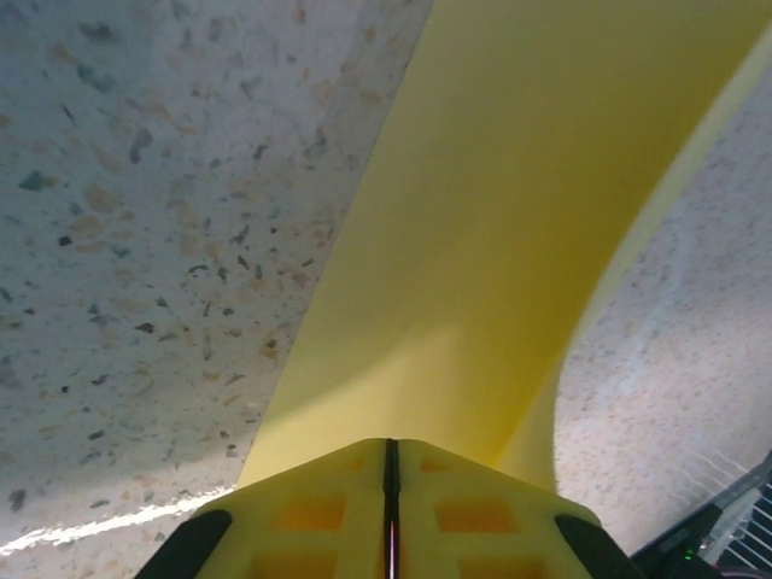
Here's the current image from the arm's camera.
the paper @ (483, 241) left or right of hand:
right
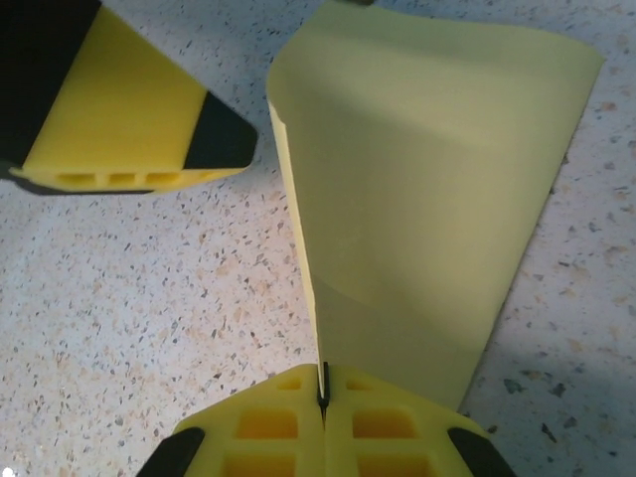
the plane @ (427, 200) left or right of hand:
right
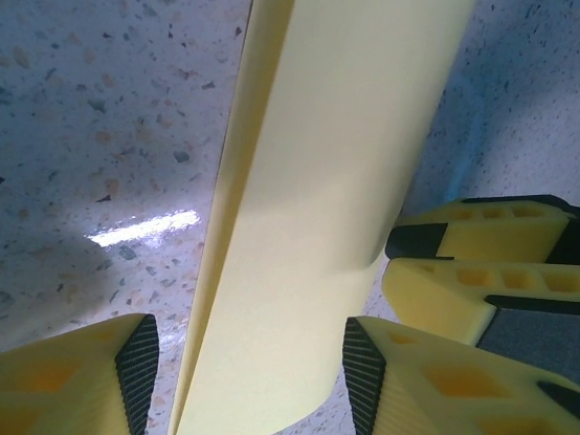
the paper @ (329, 143) left or right of hand:
right
